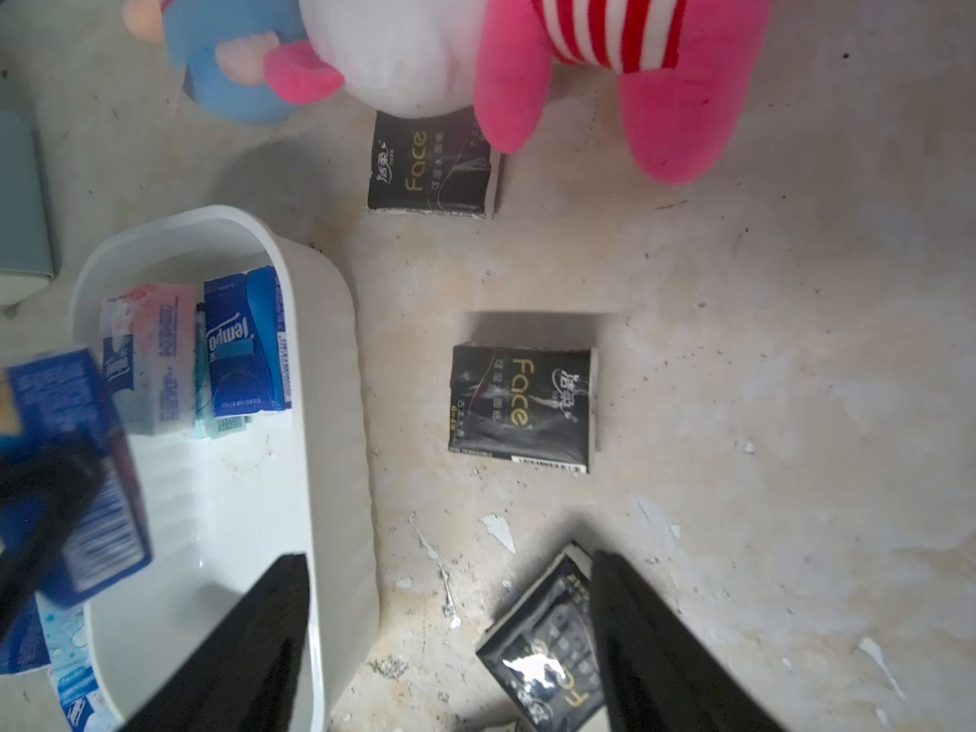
What is the distance that the fingertips are from the black packet near (523, 408)? (in meters) Leave out the unit. 0.099
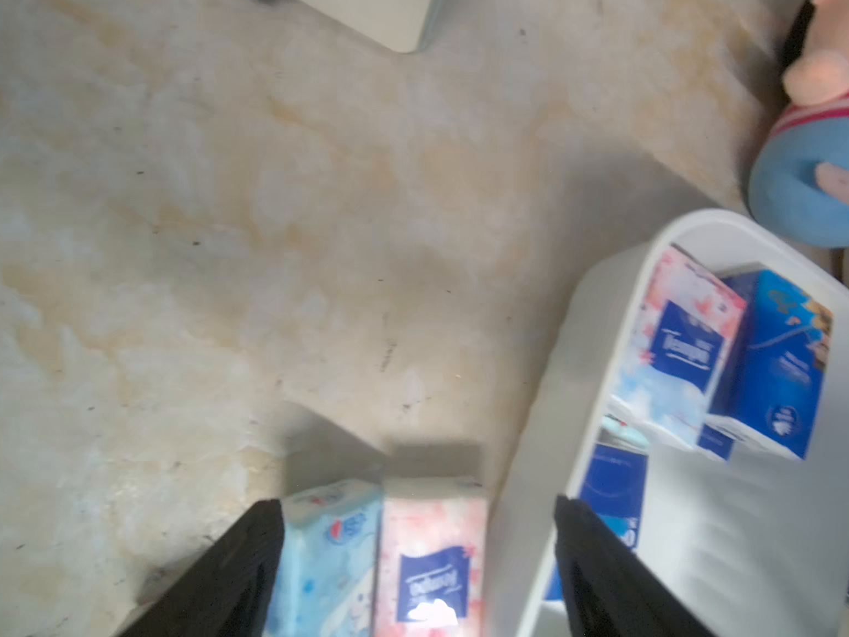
What is the distance that the fingertips are from the pink-and-white packet near (433, 521)? (in meters) Leave out the unit. 0.080
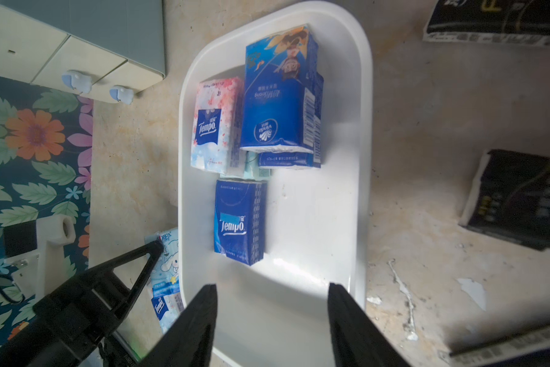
What is the distance that the fingertips are from the blue pack near (282, 57)? (in meters) Leave out the unit. 0.134
